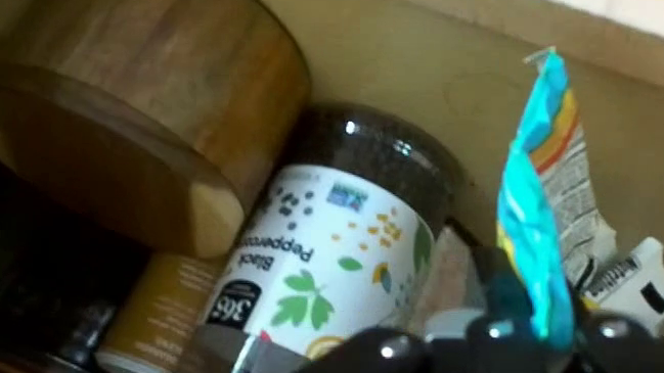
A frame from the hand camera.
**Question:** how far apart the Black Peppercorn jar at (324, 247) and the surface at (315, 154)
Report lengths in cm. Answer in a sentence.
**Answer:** The distance from the Black Peppercorn jar at (324, 247) to the surface at (315, 154) is 3.7 centimetres.

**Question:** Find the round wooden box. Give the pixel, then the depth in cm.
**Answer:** (150, 74), 22.1 centimetres

